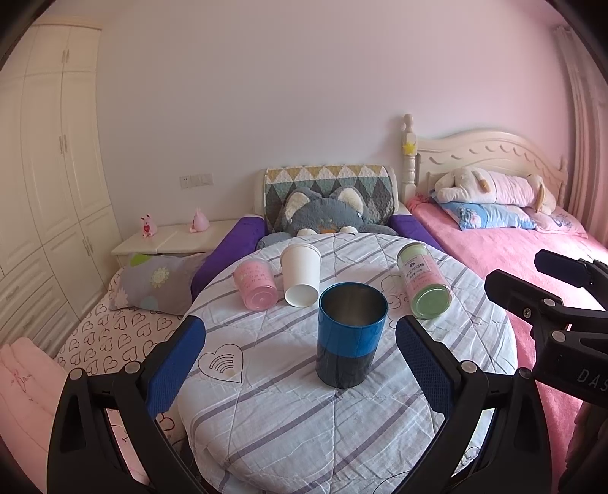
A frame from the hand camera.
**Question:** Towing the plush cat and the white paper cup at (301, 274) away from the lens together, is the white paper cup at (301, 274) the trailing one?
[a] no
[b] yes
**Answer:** b

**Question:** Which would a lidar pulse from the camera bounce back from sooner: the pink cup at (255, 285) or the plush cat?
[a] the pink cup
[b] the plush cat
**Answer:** a

